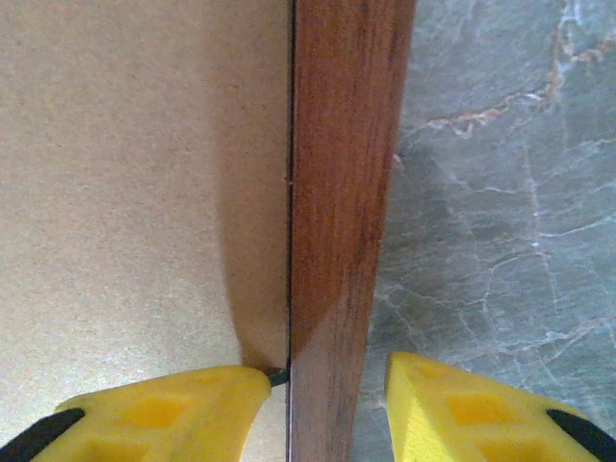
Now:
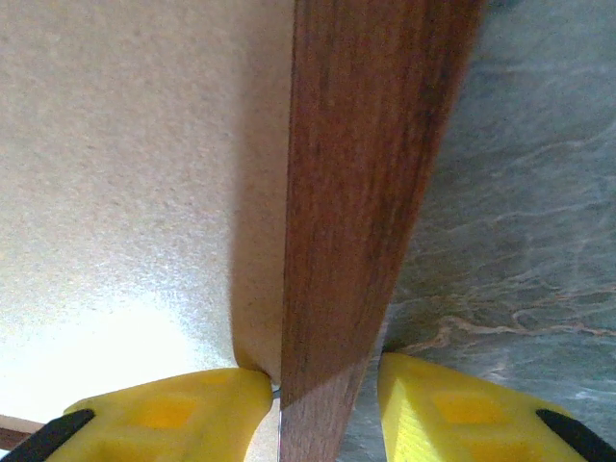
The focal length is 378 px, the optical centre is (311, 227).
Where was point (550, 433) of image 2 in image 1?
on the gripper
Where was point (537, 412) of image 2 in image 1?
on the gripper
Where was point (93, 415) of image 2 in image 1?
on the gripper
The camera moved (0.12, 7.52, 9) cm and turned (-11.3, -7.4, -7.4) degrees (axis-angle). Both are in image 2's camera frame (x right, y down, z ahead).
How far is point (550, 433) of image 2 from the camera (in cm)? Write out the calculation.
Match in image 1: it moves with the camera, so can't triangulate
Depth ≈ 5.7 cm
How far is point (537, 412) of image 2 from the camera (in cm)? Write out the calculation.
Match in image 1: it moves with the camera, so can't triangulate
Depth ≈ 6.3 cm
